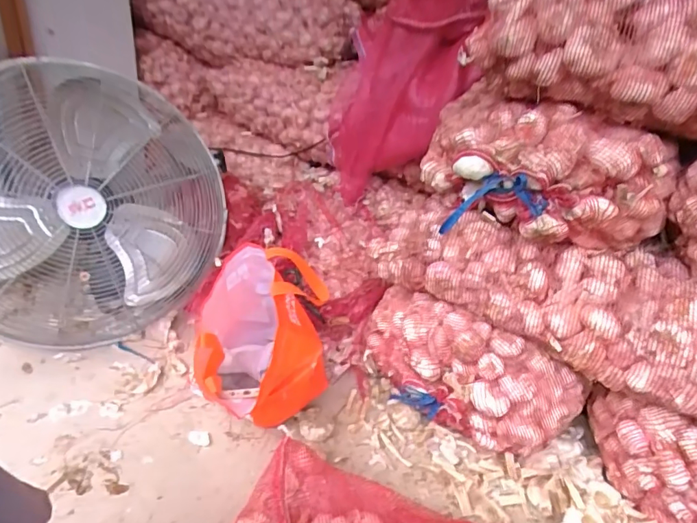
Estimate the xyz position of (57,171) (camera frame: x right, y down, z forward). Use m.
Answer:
(-0.544, -0.169, 0.859)

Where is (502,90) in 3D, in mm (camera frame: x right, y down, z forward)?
(234, -259, 698)

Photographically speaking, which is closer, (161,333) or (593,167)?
(593,167)

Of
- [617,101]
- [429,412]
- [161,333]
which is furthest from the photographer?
[161,333]

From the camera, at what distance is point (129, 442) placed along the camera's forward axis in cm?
76.9

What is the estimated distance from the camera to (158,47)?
1.26m

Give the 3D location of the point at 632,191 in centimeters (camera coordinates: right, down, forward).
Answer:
(39.5, -9.8, 63.9)

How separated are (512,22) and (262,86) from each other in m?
0.73

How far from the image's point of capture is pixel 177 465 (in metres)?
0.75

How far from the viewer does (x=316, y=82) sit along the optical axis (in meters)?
1.15

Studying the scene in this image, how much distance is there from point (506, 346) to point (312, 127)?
0.70 meters

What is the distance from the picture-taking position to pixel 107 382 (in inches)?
34.18

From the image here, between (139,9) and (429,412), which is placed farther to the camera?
(139,9)

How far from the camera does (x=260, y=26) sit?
1.08m

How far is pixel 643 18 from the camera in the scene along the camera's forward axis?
573 mm

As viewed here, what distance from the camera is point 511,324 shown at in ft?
2.30

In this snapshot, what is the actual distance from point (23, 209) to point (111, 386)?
364 mm

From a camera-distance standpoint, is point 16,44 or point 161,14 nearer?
point 16,44

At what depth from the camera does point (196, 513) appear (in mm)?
685

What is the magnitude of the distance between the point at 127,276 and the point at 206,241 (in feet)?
0.56

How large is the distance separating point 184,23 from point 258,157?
1.245 feet

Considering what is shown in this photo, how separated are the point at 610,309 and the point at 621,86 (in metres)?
0.30

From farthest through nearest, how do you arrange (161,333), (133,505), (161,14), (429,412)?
(161,14)
(161,333)
(429,412)
(133,505)
